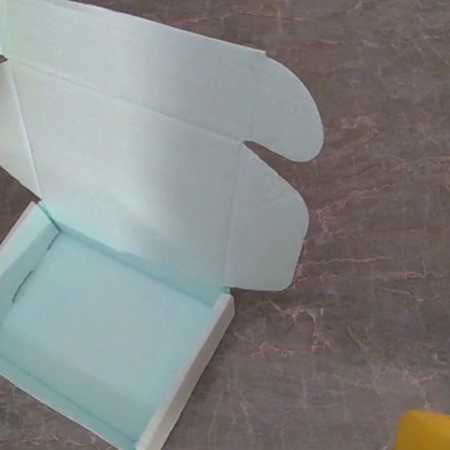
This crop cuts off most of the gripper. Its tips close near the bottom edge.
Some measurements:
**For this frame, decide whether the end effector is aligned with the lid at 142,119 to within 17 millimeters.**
No.

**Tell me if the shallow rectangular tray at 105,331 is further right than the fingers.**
No.

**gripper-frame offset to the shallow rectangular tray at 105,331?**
53 millimeters to the left, 118 millimeters down, 202 millimeters forward.

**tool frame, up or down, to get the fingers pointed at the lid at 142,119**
Up.

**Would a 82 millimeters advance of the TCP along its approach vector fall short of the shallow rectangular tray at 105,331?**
Yes.

